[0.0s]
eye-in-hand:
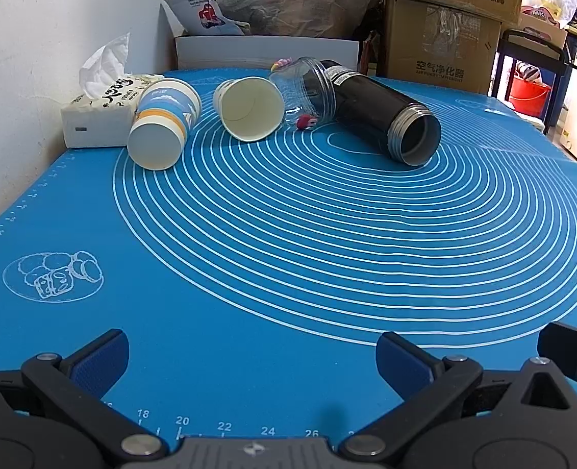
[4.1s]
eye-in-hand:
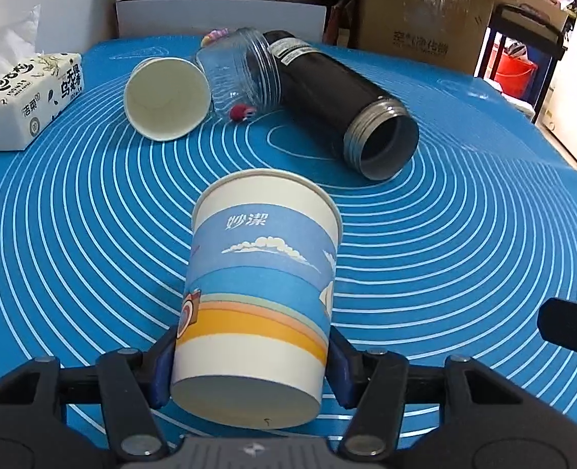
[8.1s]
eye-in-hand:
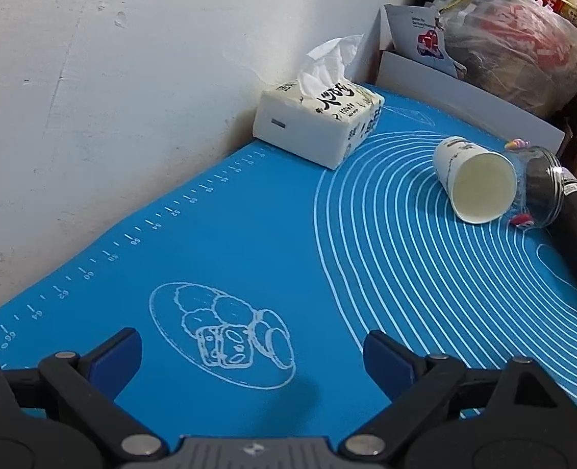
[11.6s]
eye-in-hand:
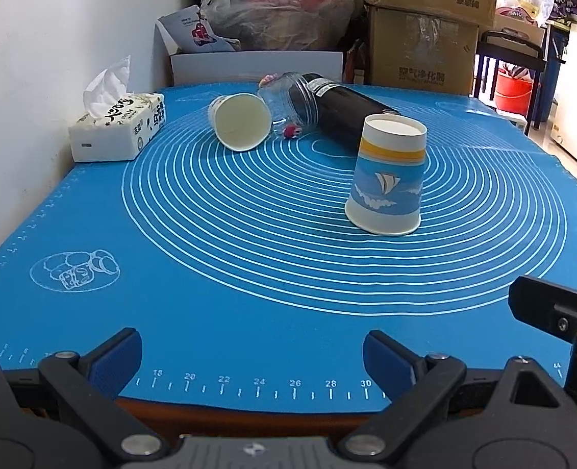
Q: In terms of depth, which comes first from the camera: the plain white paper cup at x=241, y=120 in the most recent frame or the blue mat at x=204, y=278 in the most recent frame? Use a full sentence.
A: Of the blue mat at x=204, y=278 in the most recent frame and the plain white paper cup at x=241, y=120 in the most recent frame, the one nearer the lens is the blue mat.
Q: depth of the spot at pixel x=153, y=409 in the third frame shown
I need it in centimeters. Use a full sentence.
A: The spot at pixel x=153, y=409 in the third frame shown sits 14.6 cm from the camera.
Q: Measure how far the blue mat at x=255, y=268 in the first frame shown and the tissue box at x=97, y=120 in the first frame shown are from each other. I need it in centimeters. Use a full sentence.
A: From the blue mat at x=255, y=268 in the first frame shown to the tissue box at x=97, y=120 in the first frame shown it is 26.0 cm.
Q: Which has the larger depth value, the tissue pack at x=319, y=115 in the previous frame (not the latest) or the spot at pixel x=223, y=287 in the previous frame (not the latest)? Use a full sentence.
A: Of the tissue pack at x=319, y=115 in the previous frame (not the latest) and the spot at pixel x=223, y=287 in the previous frame (not the latest), the one farther from the camera is the tissue pack at x=319, y=115 in the previous frame (not the latest).
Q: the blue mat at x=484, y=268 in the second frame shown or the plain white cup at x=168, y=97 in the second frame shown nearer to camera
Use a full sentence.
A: Between the blue mat at x=484, y=268 in the second frame shown and the plain white cup at x=168, y=97 in the second frame shown, the one closer to the camera is the blue mat.
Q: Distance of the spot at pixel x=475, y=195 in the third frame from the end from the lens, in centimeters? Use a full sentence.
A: In camera coordinates, the spot at pixel x=475, y=195 in the third frame from the end has a depth of 29.1 cm.
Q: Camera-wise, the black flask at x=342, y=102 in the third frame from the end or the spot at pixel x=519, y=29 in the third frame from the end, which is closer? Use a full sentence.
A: When the black flask at x=342, y=102 in the third frame from the end and the spot at pixel x=519, y=29 in the third frame from the end are compared by distance to the camera, the closer is the black flask at x=342, y=102 in the third frame from the end.
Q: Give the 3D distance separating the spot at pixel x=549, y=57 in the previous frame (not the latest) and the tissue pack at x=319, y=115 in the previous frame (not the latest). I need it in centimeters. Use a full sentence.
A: The tissue pack at x=319, y=115 in the previous frame (not the latest) lies at a distance from the spot at pixel x=549, y=57 in the previous frame (not the latest) of about 55.4 cm.
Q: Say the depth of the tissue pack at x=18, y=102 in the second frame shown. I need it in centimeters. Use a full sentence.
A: The camera depth at the tissue pack at x=18, y=102 in the second frame shown is 24.4 cm.
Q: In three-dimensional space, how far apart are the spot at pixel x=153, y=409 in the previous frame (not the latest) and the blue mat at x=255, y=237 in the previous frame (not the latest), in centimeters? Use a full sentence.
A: A string stretched from the spot at pixel x=153, y=409 in the previous frame (not the latest) to the blue mat at x=255, y=237 in the previous frame (not the latest) would measure 13.2 cm.
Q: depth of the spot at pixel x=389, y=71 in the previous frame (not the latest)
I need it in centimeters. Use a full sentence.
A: The spot at pixel x=389, y=71 in the previous frame (not the latest) sits 64.2 cm from the camera.
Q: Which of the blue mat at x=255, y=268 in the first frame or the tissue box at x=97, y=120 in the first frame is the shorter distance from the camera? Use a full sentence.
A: Weighing the blue mat at x=255, y=268 in the first frame against the tissue box at x=97, y=120 in the first frame for camera distance, the nearer is the blue mat.
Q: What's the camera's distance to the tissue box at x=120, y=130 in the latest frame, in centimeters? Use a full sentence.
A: From the look of it, the tissue box at x=120, y=130 in the latest frame is 40.3 cm from the camera.
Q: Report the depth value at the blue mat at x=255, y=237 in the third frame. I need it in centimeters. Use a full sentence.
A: The distance between the camera and the blue mat at x=255, y=237 in the third frame comes out to 25.0 cm.
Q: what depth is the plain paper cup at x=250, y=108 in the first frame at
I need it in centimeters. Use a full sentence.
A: In camera coordinates, the plain paper cup at x=250, y=108 in the first frame has a depth of 38.2 cm.
